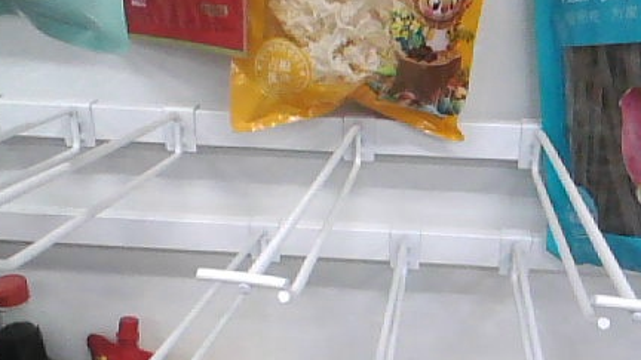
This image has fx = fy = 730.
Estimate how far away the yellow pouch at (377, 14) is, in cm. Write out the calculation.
True size: about 16.2 cm
Endpoints: (249, 9), (477, 19)
Apparent size = sqrt((477 - 249)^2 + (19 - 9)^2) = 228 px
Distance = focal length * true size / apparent size = 730 * 16.2 / 228 = 51.9 cm
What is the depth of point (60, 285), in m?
0.690
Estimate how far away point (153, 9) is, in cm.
54.6
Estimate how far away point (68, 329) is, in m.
0.707
